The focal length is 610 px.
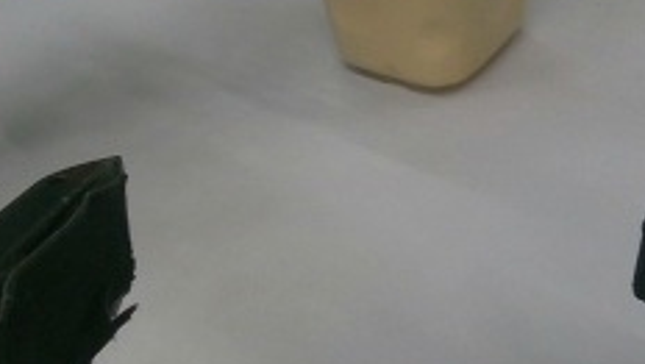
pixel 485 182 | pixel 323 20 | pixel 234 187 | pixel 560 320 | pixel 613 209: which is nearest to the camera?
pixel 560 320

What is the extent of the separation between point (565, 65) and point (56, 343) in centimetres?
27.8

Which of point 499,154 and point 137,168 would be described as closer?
point 499,154

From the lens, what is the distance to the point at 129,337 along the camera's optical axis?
0.23 meters

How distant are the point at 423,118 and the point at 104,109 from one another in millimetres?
190

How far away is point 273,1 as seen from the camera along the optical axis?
0.41 meters

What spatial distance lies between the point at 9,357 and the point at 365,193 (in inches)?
8.05

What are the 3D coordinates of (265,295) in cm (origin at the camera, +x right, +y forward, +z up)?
(-2.2, 23.2, -4.3)

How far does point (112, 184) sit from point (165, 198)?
20.5 cm

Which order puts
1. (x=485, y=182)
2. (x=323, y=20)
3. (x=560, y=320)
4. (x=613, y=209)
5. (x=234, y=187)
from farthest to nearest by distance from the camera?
(x=323, y=20)
(x=234, y=187)
(x=485, y=182)
(x=613, y=209)
(x=560, y=320)

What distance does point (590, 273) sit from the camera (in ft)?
0.69

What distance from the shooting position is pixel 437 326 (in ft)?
0.68

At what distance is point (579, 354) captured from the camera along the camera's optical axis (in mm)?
190

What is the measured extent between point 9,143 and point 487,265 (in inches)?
11.03

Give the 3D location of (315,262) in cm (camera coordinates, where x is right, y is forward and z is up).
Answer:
(-0.3, 23.9, -3.1)

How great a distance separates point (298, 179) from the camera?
275 mm

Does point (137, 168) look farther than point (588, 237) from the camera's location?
Yes

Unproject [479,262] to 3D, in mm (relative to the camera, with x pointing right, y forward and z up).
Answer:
(57, 223, -29)

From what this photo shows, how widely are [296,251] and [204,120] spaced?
0.375ft

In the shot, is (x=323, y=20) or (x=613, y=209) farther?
(x=323, y=20)

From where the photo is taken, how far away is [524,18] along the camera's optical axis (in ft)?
1.09

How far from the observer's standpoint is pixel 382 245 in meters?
0.24

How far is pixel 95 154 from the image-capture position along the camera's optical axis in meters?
0.32
